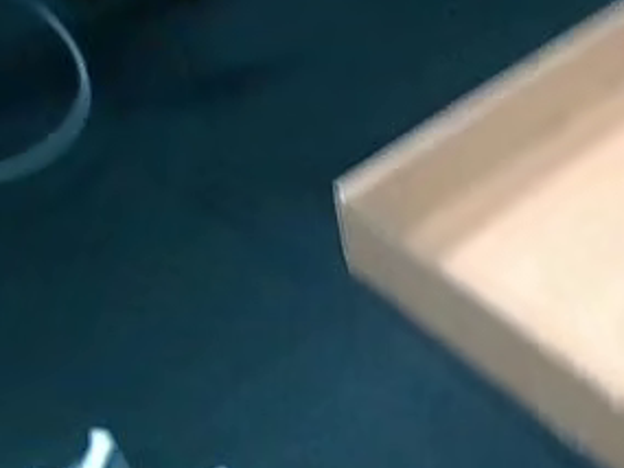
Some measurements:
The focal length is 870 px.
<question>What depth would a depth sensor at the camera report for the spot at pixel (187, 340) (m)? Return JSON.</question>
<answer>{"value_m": 0.334}</answer>
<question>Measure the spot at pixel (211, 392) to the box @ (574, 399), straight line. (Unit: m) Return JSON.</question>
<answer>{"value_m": 0.130}</answer>
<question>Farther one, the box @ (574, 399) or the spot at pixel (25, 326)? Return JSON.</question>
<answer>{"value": "spot at pixel (25, 326)"}</answer>
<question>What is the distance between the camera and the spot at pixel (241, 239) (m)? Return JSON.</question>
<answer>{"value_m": 0.369}</answer>
